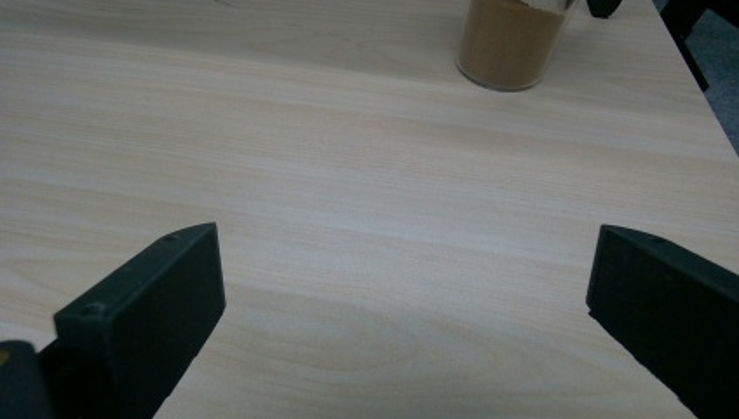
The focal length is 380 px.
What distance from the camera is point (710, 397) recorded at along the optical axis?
0.06 meters

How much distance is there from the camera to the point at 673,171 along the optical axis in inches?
8.17

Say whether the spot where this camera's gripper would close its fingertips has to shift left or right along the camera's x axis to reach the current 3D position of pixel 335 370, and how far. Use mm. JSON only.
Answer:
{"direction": "left", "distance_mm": 21}

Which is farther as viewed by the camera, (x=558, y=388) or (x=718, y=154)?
(x=718, y=154)

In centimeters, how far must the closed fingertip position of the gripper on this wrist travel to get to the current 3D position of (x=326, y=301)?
6.2

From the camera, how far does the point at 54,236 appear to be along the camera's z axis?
0.17m

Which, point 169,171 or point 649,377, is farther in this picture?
point 169,171

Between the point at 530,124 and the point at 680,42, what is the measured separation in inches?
53.26

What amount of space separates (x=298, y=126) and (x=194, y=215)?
0.253 ft

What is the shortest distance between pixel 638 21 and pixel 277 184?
31.4cm

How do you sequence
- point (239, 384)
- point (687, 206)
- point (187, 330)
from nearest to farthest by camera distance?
point (187, 330)
point (239, 384)
point (687, 206)

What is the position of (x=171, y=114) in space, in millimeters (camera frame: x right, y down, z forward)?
(-116, -57, 222)

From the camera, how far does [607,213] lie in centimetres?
19.0

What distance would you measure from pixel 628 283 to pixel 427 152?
14.1 centimetres

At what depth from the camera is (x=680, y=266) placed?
2.70 inches

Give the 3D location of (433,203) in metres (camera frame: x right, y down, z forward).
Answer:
(0.033, -0.004, 0.190)

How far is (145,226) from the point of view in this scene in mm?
178

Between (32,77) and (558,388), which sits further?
(32,77)

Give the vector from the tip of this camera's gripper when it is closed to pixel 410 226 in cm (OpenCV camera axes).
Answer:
(1.1, -0.1, 7.0)

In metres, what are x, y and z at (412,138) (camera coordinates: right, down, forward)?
(0.025, -0.041, 0.216)

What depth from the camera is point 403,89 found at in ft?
0.79

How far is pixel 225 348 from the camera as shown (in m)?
0.15

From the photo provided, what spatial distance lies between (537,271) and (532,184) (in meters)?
0.05

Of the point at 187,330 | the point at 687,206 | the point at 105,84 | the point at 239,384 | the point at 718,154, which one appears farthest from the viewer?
the point at 105,84

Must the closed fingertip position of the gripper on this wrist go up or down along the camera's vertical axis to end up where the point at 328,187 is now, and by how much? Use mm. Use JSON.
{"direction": "up", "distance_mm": 20}

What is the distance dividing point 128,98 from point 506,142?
0.23 metres

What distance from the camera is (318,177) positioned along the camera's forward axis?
0.20 meters
